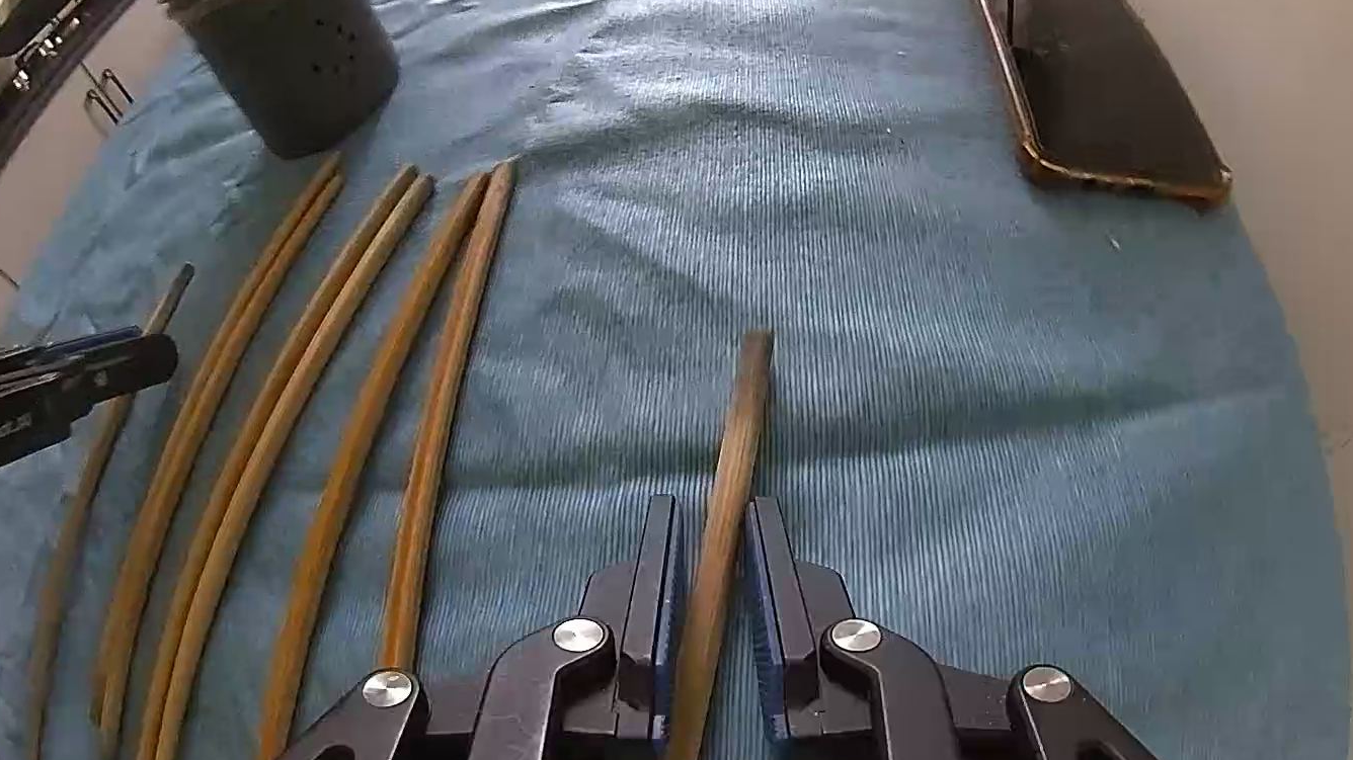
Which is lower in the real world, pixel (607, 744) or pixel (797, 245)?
It's pixel (797, 245).
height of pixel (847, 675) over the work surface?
Its height is 2 in.
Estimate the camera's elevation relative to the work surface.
The camera is at 5 in.
